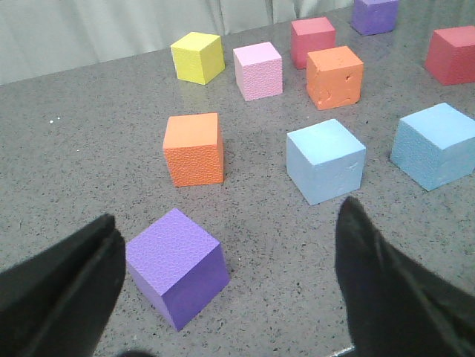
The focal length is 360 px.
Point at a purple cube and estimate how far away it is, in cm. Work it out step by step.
Location: (175, 259)
Opposite edges: (145, 230), (210, 300)
Span in pixels = √((210 − 145)² + (300 − 230)²) = 96 px
Physical span ≈ 8.2 cm
Distance = focal length × physical span ÷ span in pixels = 360 × 8.2 ÷ 96 = 30.7 cm
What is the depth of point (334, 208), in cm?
38.3
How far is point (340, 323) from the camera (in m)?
0.294
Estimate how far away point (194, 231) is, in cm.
30.4
